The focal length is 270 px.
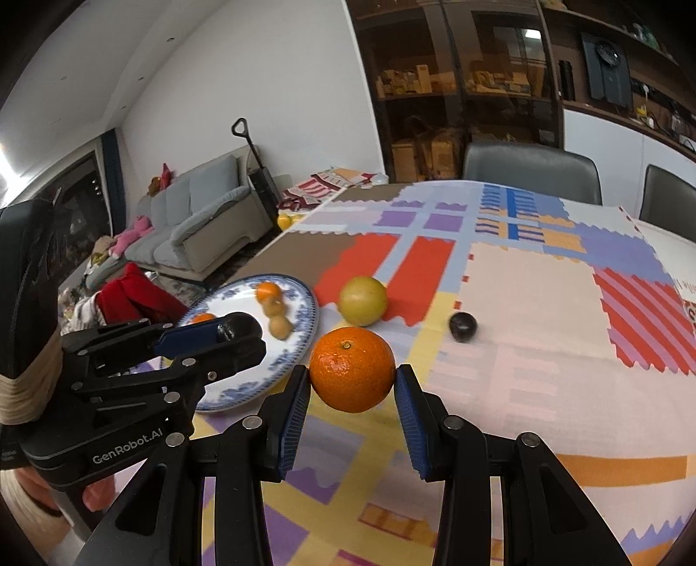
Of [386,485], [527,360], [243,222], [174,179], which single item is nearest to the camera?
[386,485]

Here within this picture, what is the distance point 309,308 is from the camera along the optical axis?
297 millimetres

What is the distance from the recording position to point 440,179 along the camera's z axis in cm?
119.3

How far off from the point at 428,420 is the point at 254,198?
7.097 feet

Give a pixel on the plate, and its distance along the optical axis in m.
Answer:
(305, 335), 0.266 m

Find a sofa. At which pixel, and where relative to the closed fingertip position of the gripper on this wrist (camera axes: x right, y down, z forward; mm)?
(205, 218), offset (-996, -590, 1429)

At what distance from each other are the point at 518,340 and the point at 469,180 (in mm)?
488

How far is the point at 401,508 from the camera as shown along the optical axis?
0.14 meters

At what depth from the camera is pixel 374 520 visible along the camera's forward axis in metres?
0.14

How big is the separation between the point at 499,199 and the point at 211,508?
64.0 centimetres

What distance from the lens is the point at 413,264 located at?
1.126ft

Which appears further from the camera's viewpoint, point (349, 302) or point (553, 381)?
point (349, 302)

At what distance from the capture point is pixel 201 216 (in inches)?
60.48

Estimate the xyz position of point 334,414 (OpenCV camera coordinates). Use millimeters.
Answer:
(-15, 94, 206)

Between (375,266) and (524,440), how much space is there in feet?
1.00

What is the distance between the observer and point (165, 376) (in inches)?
3.48

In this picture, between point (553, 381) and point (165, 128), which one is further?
point (165, 128)

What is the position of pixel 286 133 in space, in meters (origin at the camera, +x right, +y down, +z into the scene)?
(-0.461, -1.170, 1.589)

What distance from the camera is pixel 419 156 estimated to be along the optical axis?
1.16 meters
